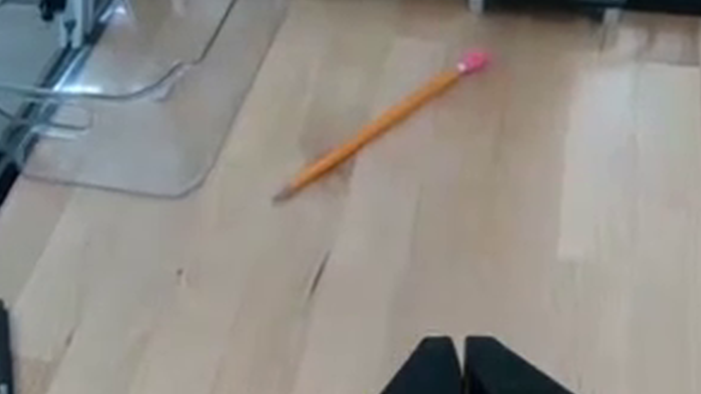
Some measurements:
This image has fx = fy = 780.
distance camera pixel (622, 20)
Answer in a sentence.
The depth of pixel (622, 20) is 60.9 centimetres.

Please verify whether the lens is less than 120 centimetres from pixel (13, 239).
yes

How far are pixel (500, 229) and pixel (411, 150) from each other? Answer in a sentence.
From pixel (500, 229) to pixel (411, 150) it is 8.9 centimetres.

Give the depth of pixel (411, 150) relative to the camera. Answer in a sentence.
Along the camera's viewing axis, pixel (411, 150) is 54.7 centimetres out.

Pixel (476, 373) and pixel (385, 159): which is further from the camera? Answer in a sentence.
Of pixel (476, 373) and pixel (385, 159), the more distant from the viewpoint is pixel (385, 159).

